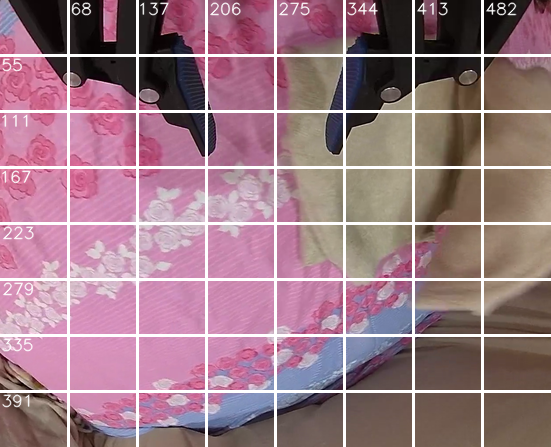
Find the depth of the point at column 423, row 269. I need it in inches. 16.2 inches.
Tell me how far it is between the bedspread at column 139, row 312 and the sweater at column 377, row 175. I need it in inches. 11.2 inches.
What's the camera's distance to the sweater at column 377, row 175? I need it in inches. 10.0 inches.
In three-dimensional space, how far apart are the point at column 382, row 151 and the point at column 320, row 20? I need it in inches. 5.4 inches.
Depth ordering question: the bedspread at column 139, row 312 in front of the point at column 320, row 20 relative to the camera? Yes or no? No.
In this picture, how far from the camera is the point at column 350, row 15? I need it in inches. 7.3 inches.
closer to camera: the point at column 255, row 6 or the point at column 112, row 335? The point at column 255, row 6.
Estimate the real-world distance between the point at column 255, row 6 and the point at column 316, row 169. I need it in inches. 5.5 inches.
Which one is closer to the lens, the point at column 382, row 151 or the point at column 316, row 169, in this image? The point at column 316, row 169.
